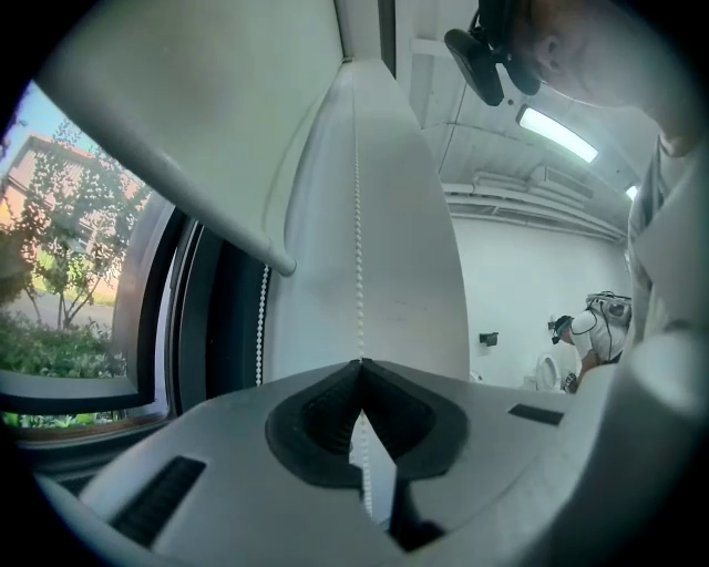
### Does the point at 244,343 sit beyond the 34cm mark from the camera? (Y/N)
N

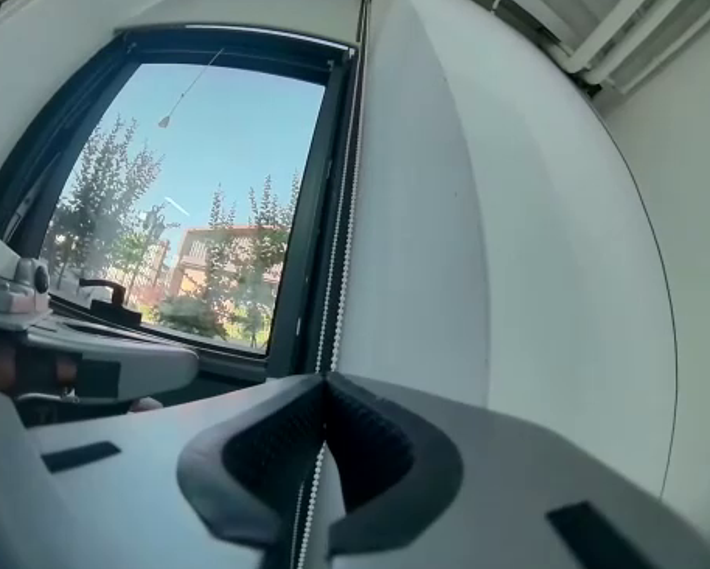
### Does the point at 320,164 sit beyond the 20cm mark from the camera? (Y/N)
Y

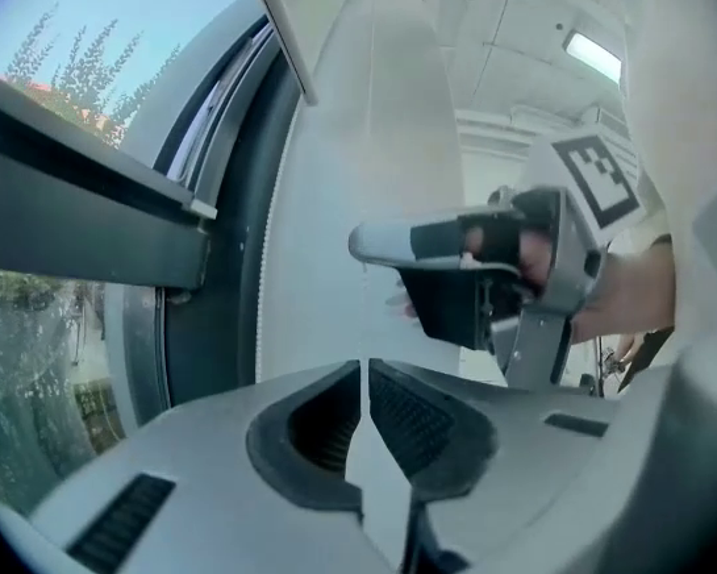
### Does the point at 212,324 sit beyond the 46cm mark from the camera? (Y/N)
N

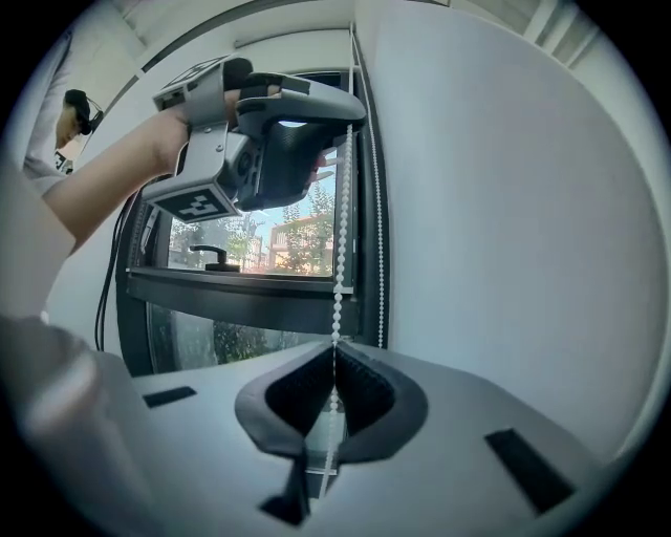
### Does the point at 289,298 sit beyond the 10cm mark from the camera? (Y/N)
Y

